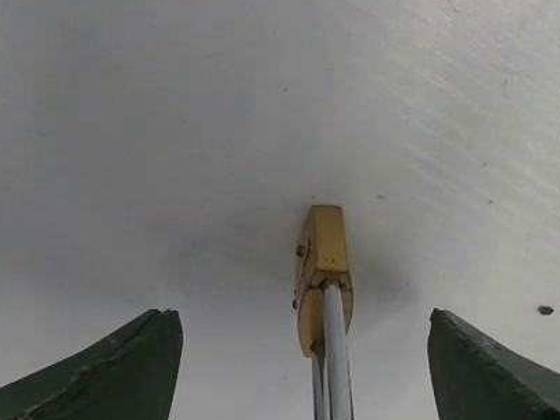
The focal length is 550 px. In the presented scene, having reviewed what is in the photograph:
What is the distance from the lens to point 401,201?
13.7cm

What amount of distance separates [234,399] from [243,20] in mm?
126

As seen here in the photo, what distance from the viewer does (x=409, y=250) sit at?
5.74 inches

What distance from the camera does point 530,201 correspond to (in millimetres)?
136

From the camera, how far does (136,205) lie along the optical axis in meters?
0.14

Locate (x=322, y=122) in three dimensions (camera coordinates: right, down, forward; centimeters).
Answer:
(1.0, -2.0, 12.6)

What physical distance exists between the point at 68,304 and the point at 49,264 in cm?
1.5

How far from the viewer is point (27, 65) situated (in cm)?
11.9

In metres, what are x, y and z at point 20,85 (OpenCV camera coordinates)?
(-0.056, -0.027, 0.122)

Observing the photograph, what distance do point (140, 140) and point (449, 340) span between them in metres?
0.09

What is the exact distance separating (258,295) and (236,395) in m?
0.05

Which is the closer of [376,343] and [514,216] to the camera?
[514,216]

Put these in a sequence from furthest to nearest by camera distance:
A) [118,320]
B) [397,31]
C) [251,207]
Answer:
[118,320], [251,207], [397,31]

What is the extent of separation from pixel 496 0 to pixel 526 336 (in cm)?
10.4

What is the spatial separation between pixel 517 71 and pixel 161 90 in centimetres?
7.7

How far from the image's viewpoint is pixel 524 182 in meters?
0.13

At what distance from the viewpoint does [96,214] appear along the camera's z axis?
141mm

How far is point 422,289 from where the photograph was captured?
0.15 metres

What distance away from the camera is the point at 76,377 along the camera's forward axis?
0.304 feet

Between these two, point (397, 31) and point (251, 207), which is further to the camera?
point (251, 207)

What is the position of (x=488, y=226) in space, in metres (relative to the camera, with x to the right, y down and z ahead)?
(0.055, 0.004, 0.141)

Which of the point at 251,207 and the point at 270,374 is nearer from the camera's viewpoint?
the point at 251,207

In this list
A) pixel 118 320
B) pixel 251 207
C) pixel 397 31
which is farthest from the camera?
pixel 118 320
